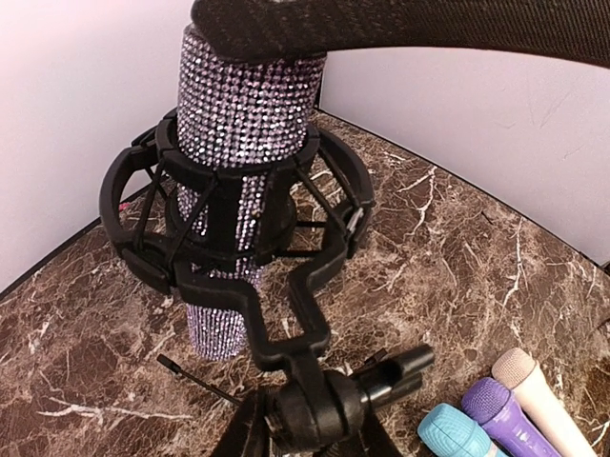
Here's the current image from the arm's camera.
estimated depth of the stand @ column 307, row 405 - 61 millimeters
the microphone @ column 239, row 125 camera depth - 80 millimeters
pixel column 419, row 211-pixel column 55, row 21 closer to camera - Pixel column 55, row 21
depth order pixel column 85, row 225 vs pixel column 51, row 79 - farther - Pixel column 85, row 225
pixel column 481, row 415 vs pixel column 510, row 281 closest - Pixel column 481, row 415
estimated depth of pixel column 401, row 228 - 420 millimeters
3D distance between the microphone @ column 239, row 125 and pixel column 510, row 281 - 424 millimeters
